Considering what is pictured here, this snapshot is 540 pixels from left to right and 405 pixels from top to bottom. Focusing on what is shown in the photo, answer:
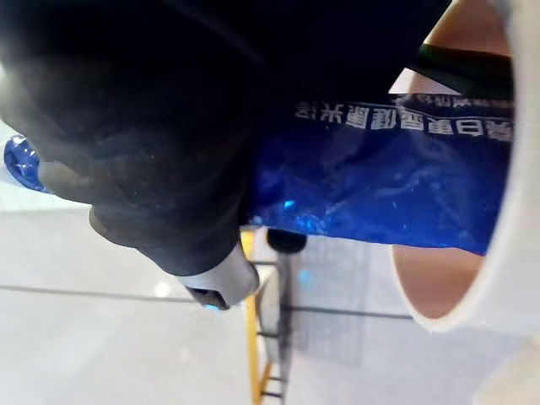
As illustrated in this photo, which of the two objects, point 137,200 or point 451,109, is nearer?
point 137,200

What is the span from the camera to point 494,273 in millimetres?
66

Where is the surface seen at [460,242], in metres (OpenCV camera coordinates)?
(0.058, 0.009, 0.075)

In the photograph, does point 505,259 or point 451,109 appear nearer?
point 505,259

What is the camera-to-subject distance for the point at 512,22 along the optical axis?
0.07 meters

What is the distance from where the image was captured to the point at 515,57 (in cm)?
6.8

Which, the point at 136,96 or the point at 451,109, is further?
the point at 451,109

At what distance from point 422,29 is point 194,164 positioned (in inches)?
3.20

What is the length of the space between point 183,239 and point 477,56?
136mm

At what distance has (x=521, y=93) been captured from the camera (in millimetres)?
63

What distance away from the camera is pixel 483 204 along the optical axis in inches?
2.81

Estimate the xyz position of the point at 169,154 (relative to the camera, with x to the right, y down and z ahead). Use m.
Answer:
(-0.022, -0.013, 0.058)

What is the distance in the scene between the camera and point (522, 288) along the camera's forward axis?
65 millimetres

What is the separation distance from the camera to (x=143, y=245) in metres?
0.07

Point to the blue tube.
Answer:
(380,185)

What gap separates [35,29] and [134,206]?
3.8 centimetres

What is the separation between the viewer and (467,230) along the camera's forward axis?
7.3 centimetres

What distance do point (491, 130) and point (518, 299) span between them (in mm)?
47
